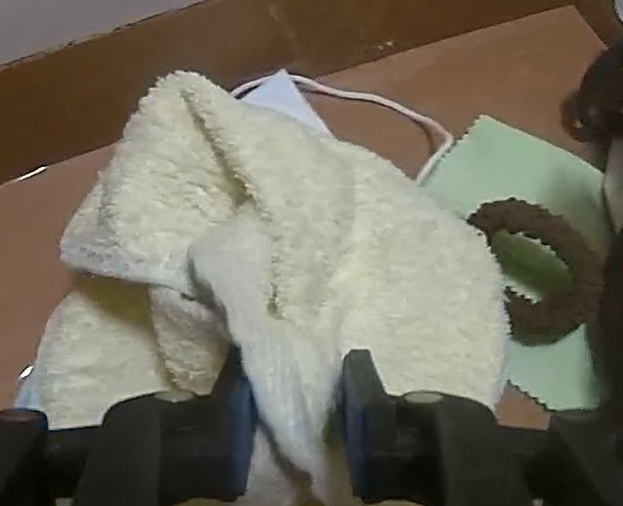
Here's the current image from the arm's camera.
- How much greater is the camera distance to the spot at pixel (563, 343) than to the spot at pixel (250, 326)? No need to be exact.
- 112 mm
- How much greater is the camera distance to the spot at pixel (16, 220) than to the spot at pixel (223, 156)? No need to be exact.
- 75 mm
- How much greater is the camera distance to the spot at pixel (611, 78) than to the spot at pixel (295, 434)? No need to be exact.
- 143 mm
